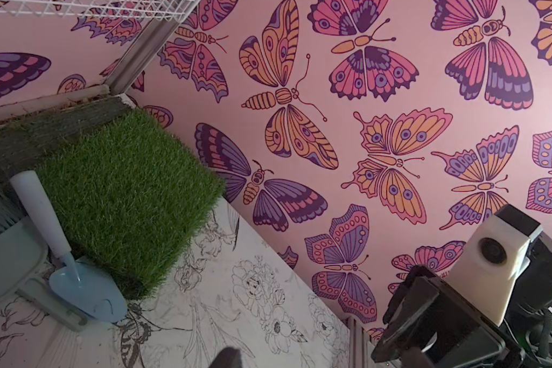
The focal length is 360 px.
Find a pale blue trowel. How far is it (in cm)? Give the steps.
Location: (78, 283)
Endpoints: (16, 193), (109, 322)
Apparent size = √((109 - 16)² + (322 - 193)²) = 159 px
Physical size ≈ 17.8 cm
Depth = focal length × physical size / apparent size = 360 × 17.8 / 159 = 40.3 cm
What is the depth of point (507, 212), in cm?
28.0
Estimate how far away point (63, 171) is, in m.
0.49
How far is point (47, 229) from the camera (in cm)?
42.8
